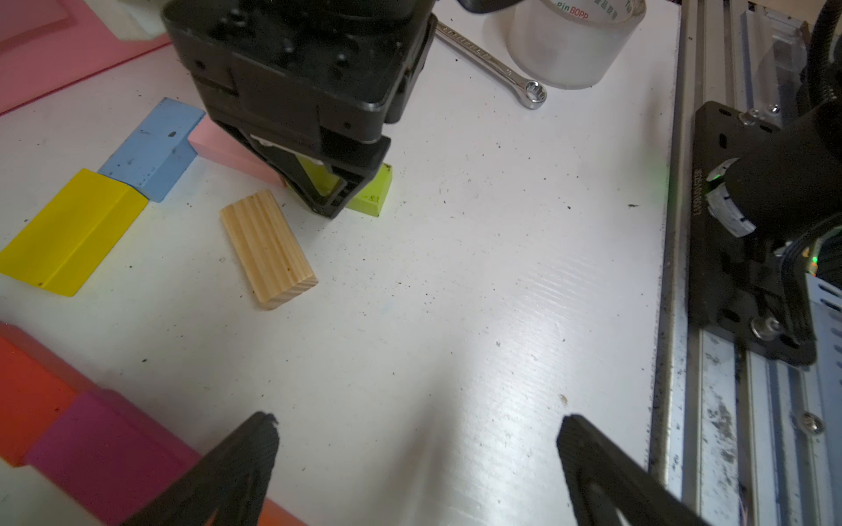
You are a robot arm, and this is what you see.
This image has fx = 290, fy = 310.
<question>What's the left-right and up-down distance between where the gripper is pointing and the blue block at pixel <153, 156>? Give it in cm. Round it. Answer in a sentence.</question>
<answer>That's 15 centimetres left and 6 centimetres up.</answer>
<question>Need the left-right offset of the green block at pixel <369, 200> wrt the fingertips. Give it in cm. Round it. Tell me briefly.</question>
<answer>Roughly 3 centimetres left.</answer>
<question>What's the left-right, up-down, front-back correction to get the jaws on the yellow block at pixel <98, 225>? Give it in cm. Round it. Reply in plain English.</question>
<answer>17 centimetres left, 3 centimetres up and 8 centimetres forward, relative to the hand.</answer>
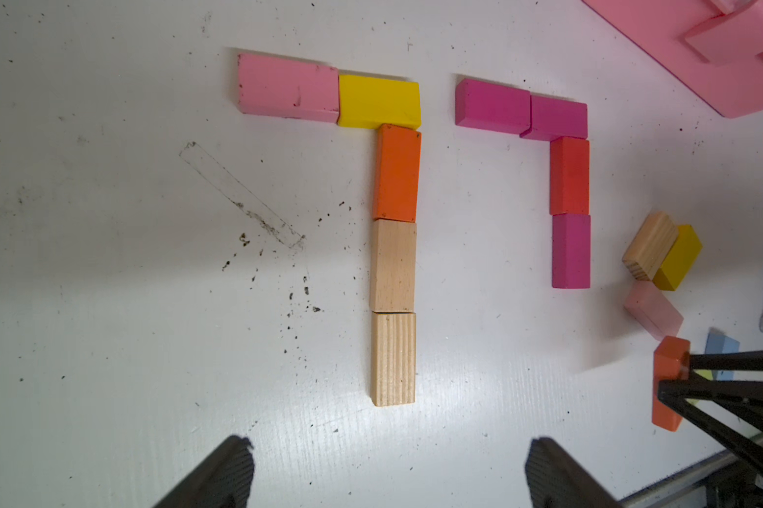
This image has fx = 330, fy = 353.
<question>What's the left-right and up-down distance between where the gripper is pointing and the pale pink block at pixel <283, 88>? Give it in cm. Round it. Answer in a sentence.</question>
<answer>That's 7 centimetres left and 9 centimetres up.</answer>
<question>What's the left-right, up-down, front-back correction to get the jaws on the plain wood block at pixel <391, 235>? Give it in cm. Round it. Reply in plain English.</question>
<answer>0 centimetres left, 0 centimetres up and 15 centimetres forward, relative to the hand.</answer>
